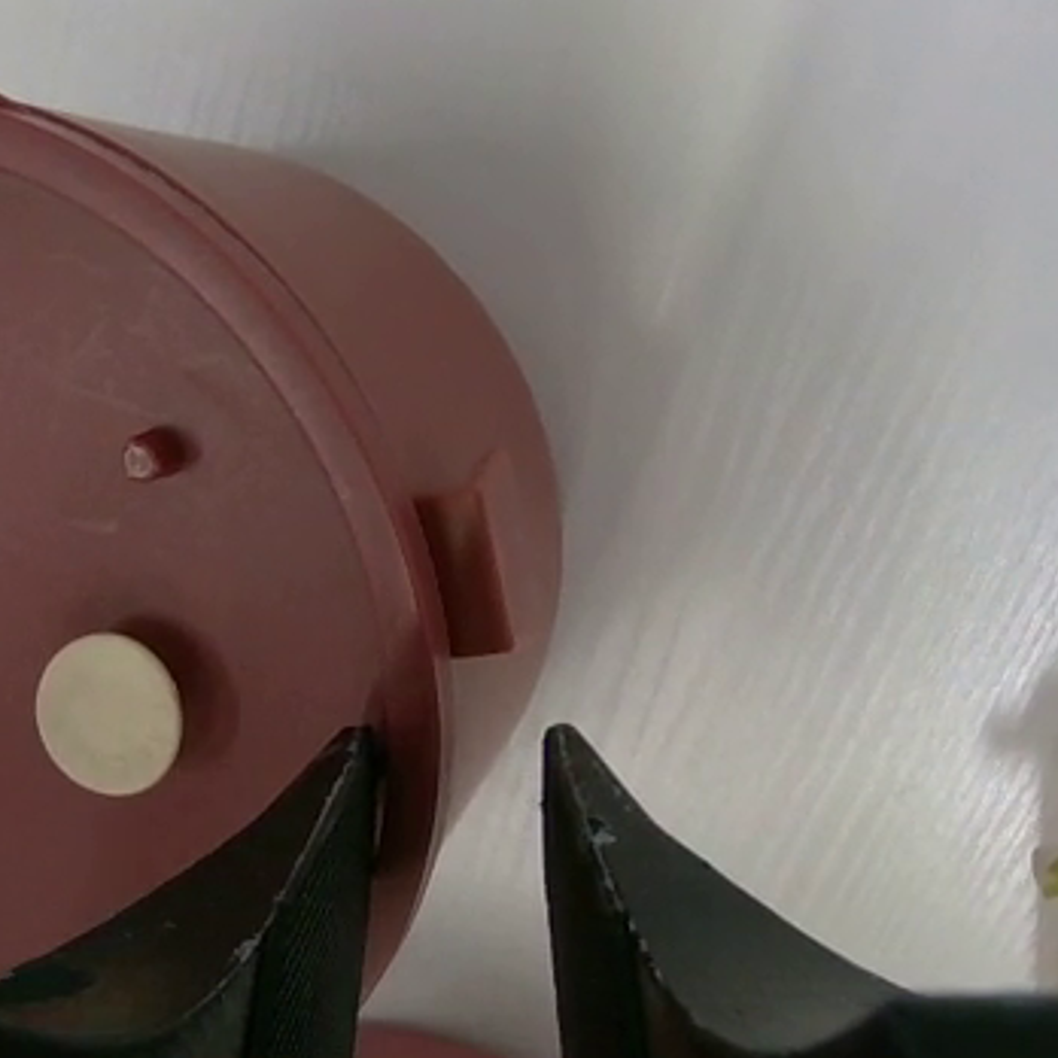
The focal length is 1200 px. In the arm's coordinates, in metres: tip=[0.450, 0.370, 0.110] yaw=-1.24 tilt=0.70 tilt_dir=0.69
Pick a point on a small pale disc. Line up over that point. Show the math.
Small pale disc: at (107, 697)
Where the gripper would land: (453, 740)
Gap right in the picture ≈ -0.044 m
Gap up in the picture ≈ 0.004 m
Picture right, in the arm's axes = (cos(yaw), sin(yaw)) = (cos(-1.24), sin(-1.24)) = (0.325, -0.946)
Picture up, in the arm's axes = (-sin(yaw), cos(yaw)) = (0.946, 0.325)
Move = gap right × picture right + gap up × picture up = -0.044 × (0.325, -0.946) + 0.004 × (0.946, 0.325) = (-0.011, 0.043) m
Target = tip + move = (0.450, 0.370) + (-0.011, 0.043) = (0.439, 0.413) m
Distance to move = √((-0.011)² + 0.043²) = 0.044 m
Lined up already (within 0.02 m)? 0.044 ≥ 0.02, so no
